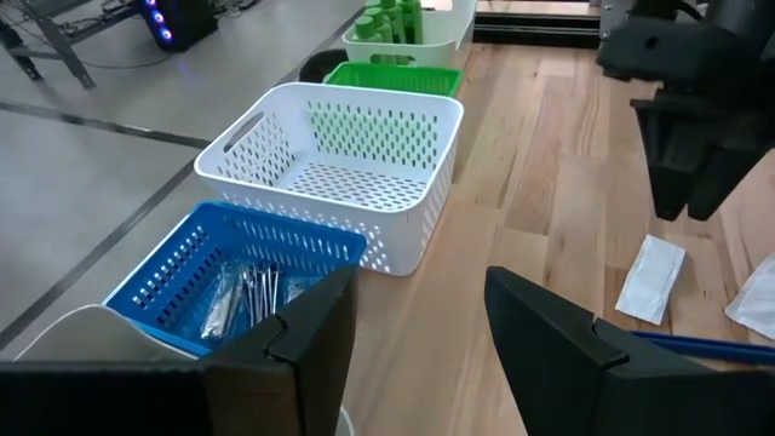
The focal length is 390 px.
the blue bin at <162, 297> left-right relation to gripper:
Left.
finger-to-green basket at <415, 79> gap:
39.4 centimetres.
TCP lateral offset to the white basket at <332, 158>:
Left by 7.4 centimetres.
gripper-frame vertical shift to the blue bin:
Down by 9.9 centimetres.
